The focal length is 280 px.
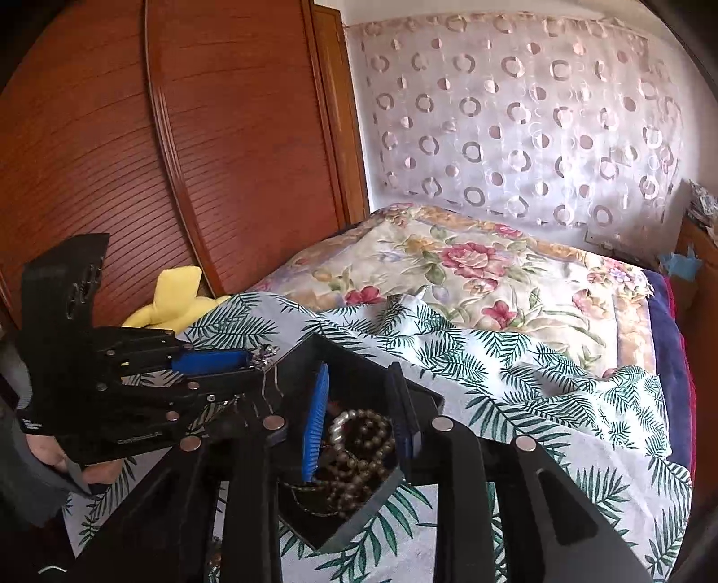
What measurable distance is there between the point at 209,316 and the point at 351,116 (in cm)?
201.8

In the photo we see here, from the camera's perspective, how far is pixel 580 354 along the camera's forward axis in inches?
20.58

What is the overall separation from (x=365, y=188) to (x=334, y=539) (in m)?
2.336

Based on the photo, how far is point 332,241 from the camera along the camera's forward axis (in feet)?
3.628

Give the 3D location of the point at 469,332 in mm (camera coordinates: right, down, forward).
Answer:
(249, 69, 583)

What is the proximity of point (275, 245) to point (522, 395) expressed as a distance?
38.53 inches

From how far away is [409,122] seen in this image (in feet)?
5.473

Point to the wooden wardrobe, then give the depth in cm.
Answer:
(179, 157), 62.8 cm

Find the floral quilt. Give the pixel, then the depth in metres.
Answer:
(476,274), 0.861 metres

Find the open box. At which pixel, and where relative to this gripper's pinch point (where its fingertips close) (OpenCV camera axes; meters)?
(354, 358), offset (-0.004, 0.008, 0.083)

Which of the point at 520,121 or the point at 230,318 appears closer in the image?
the point at 230,318

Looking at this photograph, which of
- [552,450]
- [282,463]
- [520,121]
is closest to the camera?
[282,463]

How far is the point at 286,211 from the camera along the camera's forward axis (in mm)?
1050

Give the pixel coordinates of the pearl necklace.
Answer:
[359, 435]

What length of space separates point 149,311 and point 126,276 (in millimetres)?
287

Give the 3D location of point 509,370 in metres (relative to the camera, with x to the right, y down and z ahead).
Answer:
(0.331, 0.150, 0.529)

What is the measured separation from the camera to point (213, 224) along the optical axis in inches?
32.08

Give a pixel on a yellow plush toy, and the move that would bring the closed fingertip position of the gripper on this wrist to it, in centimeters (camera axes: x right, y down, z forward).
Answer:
[175, 300], offset (-42.9, -4.0, 41.9)

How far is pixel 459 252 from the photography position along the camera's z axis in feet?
3.247

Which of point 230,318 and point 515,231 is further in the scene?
point 515,231

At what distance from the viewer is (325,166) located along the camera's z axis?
1.138 m

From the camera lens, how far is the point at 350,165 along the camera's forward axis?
191.1 centimetres
